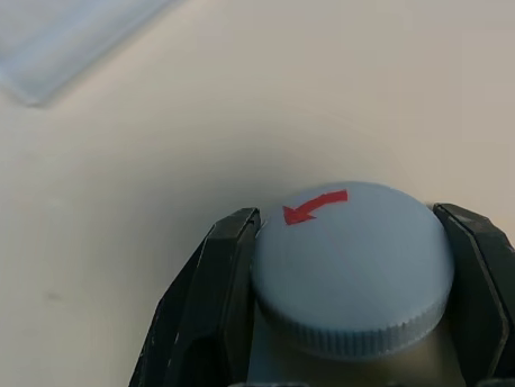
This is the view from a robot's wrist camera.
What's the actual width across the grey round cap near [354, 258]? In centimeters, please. Approx. 4.7 cm
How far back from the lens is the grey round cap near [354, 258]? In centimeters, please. Approx. 10.2 cm
